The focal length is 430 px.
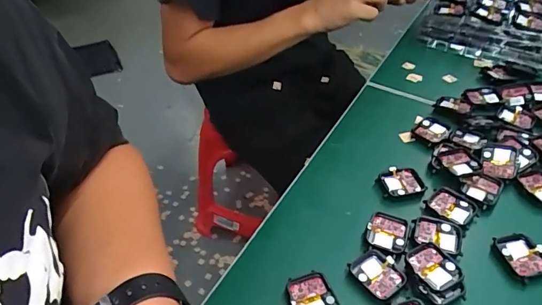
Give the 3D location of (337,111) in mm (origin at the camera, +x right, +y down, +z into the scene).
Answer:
(139, -86, 896)

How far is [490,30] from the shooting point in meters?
0.616

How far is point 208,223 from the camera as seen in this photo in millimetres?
1210

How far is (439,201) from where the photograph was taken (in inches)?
17.31

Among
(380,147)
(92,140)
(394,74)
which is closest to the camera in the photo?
(92,140)

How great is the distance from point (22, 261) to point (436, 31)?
0.627 m

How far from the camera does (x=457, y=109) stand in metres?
0.548

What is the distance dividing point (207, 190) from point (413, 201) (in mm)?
761

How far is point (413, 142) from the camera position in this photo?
20.15 inches

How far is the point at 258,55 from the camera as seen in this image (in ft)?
2.252

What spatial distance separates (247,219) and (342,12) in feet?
2.185

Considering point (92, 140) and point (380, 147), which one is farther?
point (380, 147)

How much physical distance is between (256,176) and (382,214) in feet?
3.282

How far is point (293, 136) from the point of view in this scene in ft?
2.811

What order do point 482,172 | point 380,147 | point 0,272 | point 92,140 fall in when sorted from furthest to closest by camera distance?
point 380,147 > point 482,172 > point 92,140 > point 0,272

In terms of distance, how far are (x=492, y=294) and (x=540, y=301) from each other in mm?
39

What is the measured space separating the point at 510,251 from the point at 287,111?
0.529 m

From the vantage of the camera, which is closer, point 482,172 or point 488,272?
point 488,272

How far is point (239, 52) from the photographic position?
68.8 centimetres

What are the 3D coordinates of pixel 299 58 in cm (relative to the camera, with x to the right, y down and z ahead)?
(5.7, -19.1, 87.2)

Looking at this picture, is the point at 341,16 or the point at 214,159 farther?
the point at 214,159

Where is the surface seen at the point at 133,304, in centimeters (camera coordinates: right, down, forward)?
(-7.9, 8.7, 24.8)

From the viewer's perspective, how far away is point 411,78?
613 millimetres
